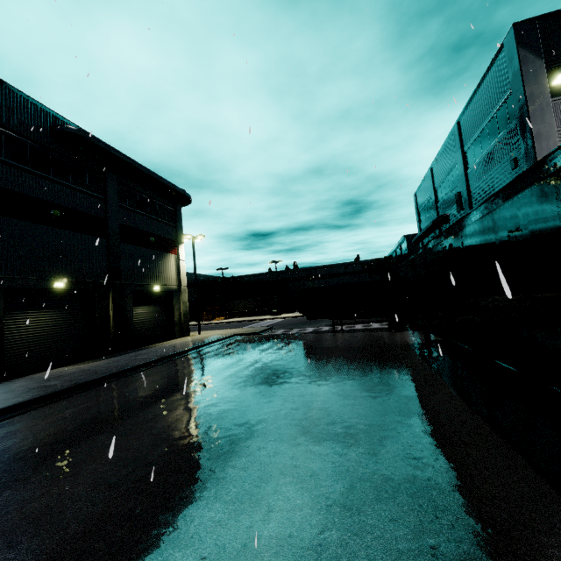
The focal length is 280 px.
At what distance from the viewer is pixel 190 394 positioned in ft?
30.1

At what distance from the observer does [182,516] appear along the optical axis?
372 centimetres

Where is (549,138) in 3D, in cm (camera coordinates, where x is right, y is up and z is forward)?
(1262, 669, 1318)

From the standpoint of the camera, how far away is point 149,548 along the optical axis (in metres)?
3.27

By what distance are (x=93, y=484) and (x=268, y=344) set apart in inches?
563

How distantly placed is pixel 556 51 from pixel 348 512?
21.1 metres

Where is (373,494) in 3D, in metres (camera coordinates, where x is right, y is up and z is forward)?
(1.26, -2.90, 3.79)

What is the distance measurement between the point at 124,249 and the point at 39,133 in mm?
8130

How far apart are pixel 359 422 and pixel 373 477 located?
1.83m

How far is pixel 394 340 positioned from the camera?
15.5 meters

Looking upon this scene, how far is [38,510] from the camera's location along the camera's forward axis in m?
4.12

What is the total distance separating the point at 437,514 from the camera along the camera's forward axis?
3354 mm

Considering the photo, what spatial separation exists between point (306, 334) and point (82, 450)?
17.3 meters

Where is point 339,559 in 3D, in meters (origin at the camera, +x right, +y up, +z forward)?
(0.61, -2.89, 2.90)

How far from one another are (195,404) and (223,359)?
658 cm

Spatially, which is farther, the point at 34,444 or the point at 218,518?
the point at 34,444

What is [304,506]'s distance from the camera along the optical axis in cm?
370

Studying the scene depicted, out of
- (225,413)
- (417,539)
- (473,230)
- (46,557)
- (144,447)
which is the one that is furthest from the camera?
(225,413)

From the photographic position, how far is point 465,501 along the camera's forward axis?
3.52 metres

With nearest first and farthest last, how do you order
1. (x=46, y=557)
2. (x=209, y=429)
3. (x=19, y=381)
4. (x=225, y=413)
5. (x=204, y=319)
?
(x=46, y=557) < (x=209, y=429) < (x=225, y=413) < (x=19, y=381) < (x=204, y=319)

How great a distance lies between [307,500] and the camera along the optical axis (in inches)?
150

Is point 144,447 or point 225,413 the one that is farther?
point 225,413

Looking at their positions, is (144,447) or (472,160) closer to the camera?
(144,447)
